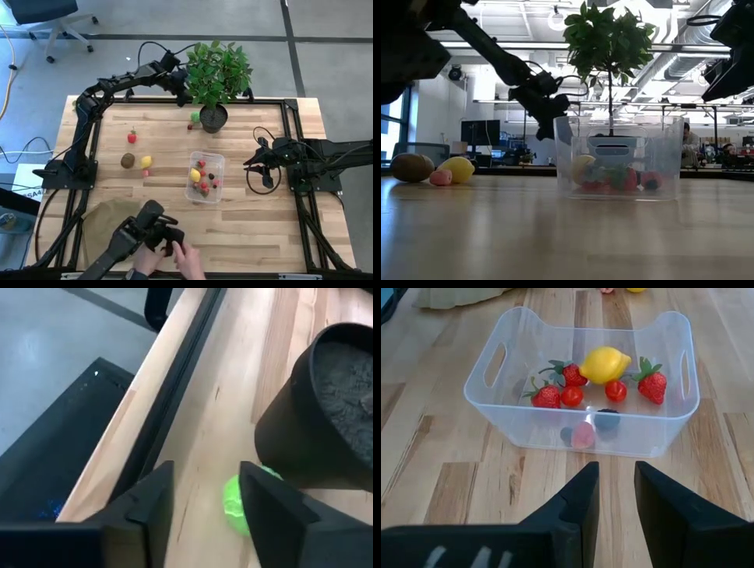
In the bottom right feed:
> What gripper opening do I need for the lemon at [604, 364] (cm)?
Roughly 4.5cm.
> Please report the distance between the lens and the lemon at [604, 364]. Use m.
0.276m or so.
